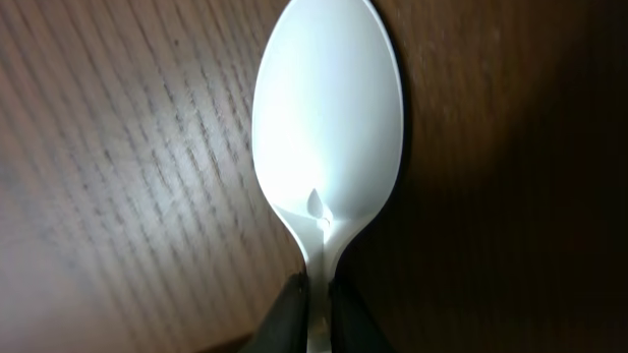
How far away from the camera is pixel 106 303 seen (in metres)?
0.11

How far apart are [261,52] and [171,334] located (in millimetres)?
99

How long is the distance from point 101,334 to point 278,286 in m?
0.07

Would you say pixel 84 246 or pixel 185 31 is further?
pixel 84 246

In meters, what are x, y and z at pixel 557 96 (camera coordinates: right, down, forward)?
(0.057, -0.019, 0.076)

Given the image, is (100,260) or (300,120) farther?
(100,260)

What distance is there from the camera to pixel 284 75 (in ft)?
0.26

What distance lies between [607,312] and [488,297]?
3.2 cm

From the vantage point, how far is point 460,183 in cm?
8.5

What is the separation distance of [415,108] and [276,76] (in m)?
0.04

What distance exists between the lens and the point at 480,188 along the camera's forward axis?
8.5 cm

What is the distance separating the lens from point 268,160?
0.283 ft

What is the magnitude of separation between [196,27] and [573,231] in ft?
0.36

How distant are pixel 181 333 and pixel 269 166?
71mm

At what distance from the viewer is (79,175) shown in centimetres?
9.9

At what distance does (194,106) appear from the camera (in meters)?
0.09

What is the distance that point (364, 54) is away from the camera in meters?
0.08

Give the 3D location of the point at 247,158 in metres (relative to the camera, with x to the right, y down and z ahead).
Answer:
(-0.018, -0.005, 0.090)

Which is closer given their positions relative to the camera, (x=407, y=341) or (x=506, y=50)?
(x=506, y=50)

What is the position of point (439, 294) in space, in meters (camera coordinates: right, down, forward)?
(0.037, 0.035, 0.096)

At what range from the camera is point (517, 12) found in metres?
0.07
